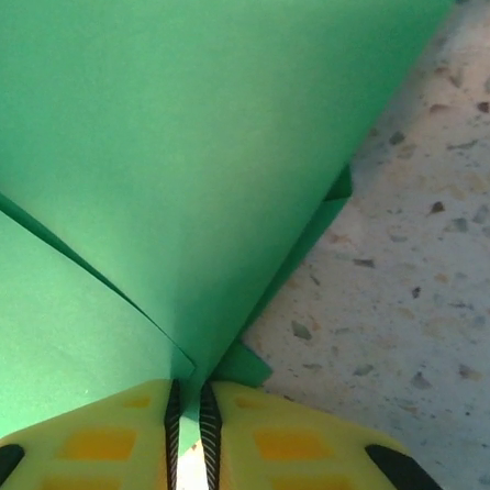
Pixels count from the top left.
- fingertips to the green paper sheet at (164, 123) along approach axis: 1.3 cm
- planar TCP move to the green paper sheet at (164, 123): left: 0.6 cm and up: 5.6 cm
